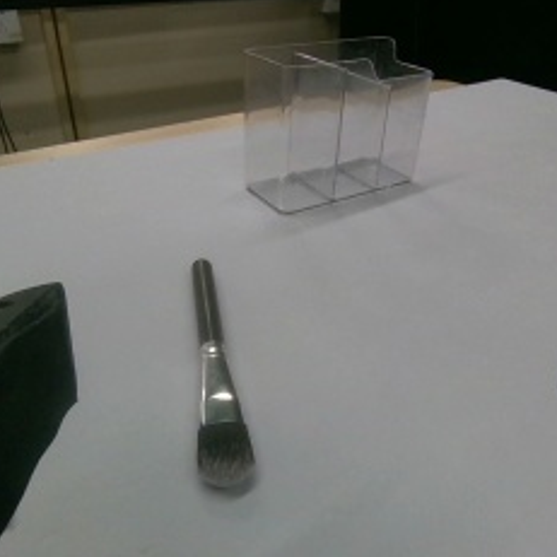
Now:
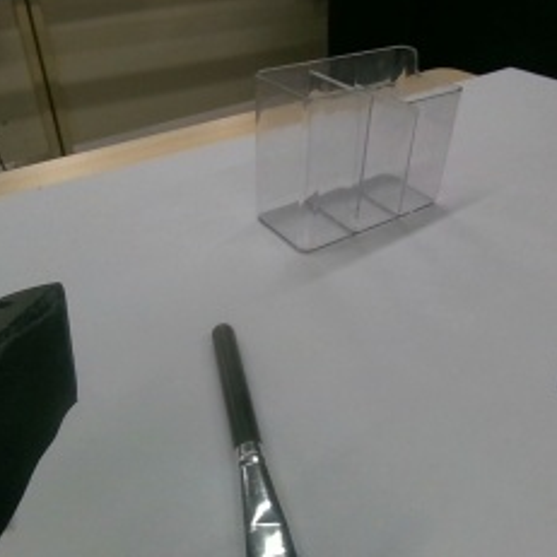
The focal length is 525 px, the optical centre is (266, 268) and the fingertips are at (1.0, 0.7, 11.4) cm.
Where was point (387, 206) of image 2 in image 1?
[365, 181]
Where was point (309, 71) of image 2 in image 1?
[295, 52]
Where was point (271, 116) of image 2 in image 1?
[258, 90]
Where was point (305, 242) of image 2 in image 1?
[285, 206]
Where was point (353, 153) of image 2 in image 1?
[333, 129]
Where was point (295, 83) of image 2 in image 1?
[280, 58]
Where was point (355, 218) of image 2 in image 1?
[334, 188]
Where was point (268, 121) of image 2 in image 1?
[256, 95]
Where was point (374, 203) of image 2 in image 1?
[354, 178]
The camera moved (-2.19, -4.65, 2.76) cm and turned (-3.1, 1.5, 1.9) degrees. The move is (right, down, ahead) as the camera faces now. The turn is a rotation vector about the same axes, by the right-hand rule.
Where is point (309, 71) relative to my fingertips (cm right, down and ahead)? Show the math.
Match in image 1: (295, 52)
Lens distortion: small
Corrected for the turn = (295, 52) rotated by (3.1, -1.5, -1.9) degrees = (274, 18)
Shift in y = 18 − 71 = -53 px
Pixels from centre = 18 − 268 = -250 px
Depth = (focal length × move down − pixels from centre × move ahead) / shift = (525 × (-4.65) − (-250) × 2.76) / (-53) = (-2441.25 − (-690)) / (-53) = -1751.25 / (-53) = 33.0 cm
Right of the camera ≈ 2.8 cm
Down from the camera ≈ -12.5 cm
From the fingertips = (right, down, depth) − fingertips = (2.8, -12.5, 33.0) − (1.0, 0.7, 11.4) = (1.8, -13.2, 21.6) cm
Between the fingers? no
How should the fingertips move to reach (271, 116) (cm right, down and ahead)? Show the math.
Match in image 1: (258, 90)
Lens distortion: small
Corrected for the turn = (258, 90) rotated by (3.1, -1.5, -1.9) degrees = (237, 58)
Shift in y = 58 − 116 = -58 px
Pixels from centre = 58 − 268 = -210 px
Depth = (focal length × move down − pixels from centre × move ahead) / shift = (525 × (-4.65) − (-210) × 2.76) / (-58) = (-2441.25 − (-579.6)) / (-58) = -1861.65 / (-58) = 32.1 cm
Right of the camera = (x − centre x) × depth / focal length = (271 − 266) × 32.1 / 525 = 0.3 cm
Down from the camera = (y − centre y) × depth / focal length = (116 − 268) × 32.1 / 525 = -9.3 cm
From the fingertips = (right, down, depth) − fingertips = (0.3, -9.3, 32.1) − (1.0, 0.7, 11.4) = (-0.7, -10.0, 20.7) cm
Between the fingers? no
